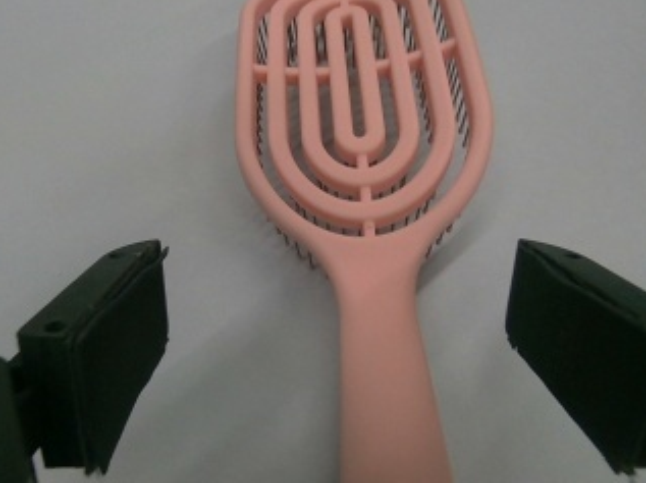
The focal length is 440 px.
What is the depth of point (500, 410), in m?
0.124
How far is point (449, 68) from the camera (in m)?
0.137
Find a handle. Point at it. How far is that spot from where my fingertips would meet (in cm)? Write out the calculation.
Where the fingertips would meet: at (329, 268), depth ≈ 11.4 cm
Handle: at (394, 451), depth ≈ 9.6 cm
Ahead = object depth - fingertip depth = 9.6 - 11.4 = -1.8 cm
Right of the fingertips ≈ 1.3 cm
Down from the fingertips ≈ 3.9 cm
Total distance = sqrt(ahead^2 + right^2 + down^2) = sqrt((-1.8)^2 + 1.3^2 + 3.9^2) = 4.5 cm
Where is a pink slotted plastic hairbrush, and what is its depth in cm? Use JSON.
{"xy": [365, 113], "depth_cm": 12.9}
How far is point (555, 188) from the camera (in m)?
0.156
